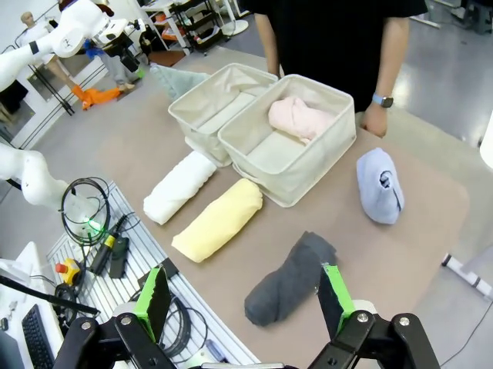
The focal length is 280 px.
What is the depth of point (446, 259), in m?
1.214
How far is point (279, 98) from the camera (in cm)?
73.9
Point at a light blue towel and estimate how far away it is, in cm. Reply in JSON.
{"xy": [380, 192], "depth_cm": 42.5}
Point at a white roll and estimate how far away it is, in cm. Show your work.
Location: (192, 172)
Edge pixels: (148, 216), (206, 158)
Apparent size = sqrt((206 - 148)^2 + (216 - 158)^2) = 82 px
True size ≈ 21.4 cm
Depth = focal length * true size / apparent size = 280 * 21.4 / 82 = 73.1 cm
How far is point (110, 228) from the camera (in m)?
0.972
